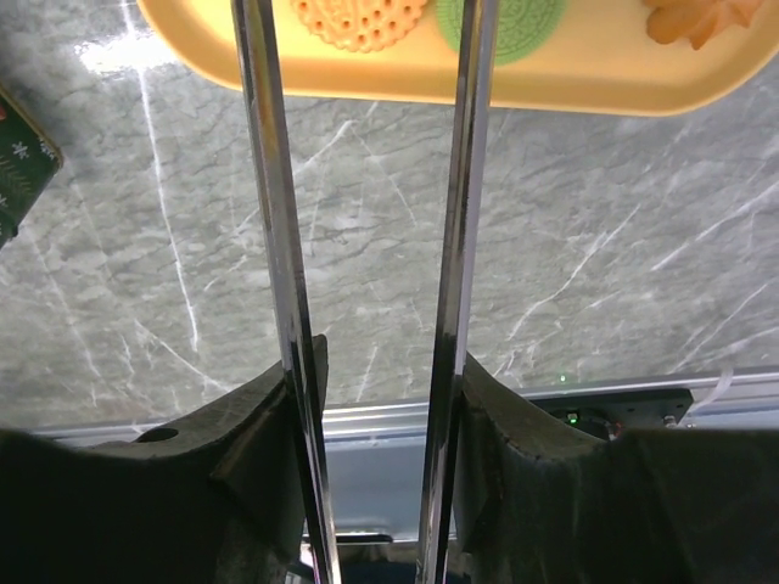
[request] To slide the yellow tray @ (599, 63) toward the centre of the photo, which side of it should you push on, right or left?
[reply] Right
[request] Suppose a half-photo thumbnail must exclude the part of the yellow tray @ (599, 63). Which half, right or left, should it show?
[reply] Left
